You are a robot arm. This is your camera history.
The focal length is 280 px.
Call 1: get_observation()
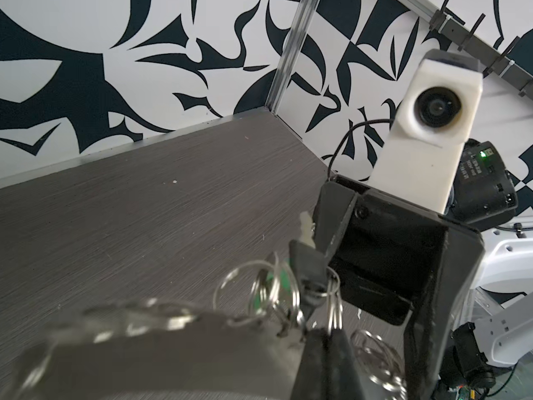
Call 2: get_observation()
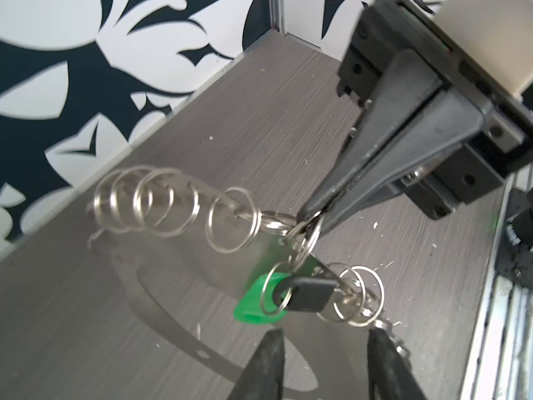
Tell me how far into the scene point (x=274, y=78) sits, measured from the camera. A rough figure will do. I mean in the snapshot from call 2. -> Point (x=274, y=78) sits about 0.73 m away.
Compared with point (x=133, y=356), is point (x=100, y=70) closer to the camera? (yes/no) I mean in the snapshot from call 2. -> no
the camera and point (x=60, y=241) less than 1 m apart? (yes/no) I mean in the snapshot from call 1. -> yes
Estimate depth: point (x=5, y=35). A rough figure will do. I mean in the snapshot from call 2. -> Looks like 0.45 m.
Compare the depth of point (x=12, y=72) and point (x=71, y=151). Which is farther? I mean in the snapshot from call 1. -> The more distant is point (x=71, y=151).
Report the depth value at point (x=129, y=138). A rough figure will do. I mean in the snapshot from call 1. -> 0.68 m, roughly.
